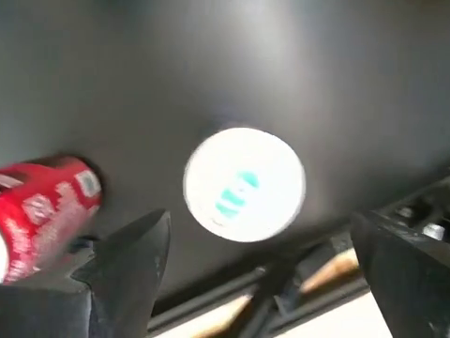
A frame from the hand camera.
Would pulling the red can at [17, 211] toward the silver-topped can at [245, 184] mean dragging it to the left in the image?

No.

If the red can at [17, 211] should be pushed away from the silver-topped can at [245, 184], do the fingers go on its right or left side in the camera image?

Right.

